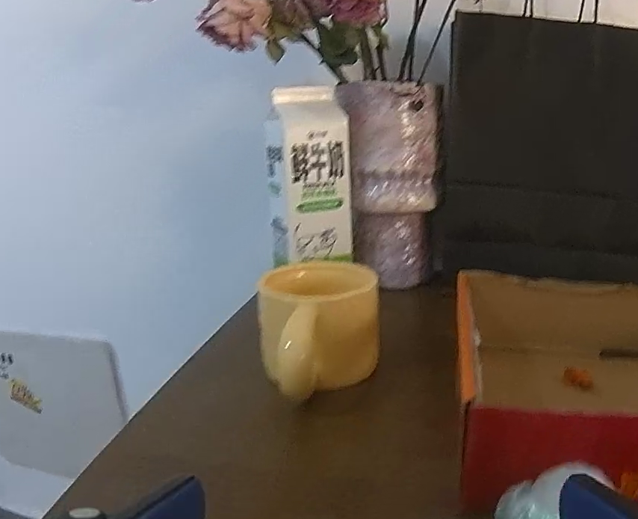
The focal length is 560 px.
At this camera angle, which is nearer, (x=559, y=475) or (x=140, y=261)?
(x=559, y=475)

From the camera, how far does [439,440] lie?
35.3 centimetres

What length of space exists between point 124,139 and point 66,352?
1.367 ft

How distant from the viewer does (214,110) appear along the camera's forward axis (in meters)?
0.780

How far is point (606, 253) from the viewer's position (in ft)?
1.879

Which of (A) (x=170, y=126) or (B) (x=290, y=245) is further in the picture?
(A) (x=170, y=126)

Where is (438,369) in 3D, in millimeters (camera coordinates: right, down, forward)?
(100, 91, 454)

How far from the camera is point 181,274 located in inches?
33.94

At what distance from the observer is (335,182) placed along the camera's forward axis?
0.598 meters

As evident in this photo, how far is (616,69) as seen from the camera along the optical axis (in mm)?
522

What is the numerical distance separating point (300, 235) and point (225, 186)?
0.822 ft

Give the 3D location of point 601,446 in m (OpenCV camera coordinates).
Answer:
(0.142, 0.092, 0.243)

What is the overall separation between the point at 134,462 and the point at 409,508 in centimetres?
18.4

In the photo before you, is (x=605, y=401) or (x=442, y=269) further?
(x=442, y=269)

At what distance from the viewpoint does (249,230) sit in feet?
2.663

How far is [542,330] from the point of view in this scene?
18.27 inches

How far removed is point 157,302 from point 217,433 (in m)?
0.551

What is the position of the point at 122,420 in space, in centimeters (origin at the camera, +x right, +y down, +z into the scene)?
(-37.8, 29.0, 97.4)

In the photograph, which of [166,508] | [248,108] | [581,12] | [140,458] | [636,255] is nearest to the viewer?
[166,508]

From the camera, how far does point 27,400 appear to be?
1.037m

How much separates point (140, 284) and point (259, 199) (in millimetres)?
258

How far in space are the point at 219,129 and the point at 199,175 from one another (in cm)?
7.6

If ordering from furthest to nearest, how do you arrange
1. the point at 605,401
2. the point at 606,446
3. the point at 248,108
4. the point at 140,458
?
the point at 248,108 → the point at 605,401 → the point at 140,458 → the point at 606,446
